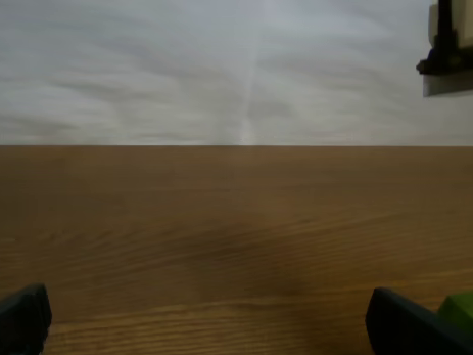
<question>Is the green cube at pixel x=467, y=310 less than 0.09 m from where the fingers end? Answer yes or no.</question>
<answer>No</answer>
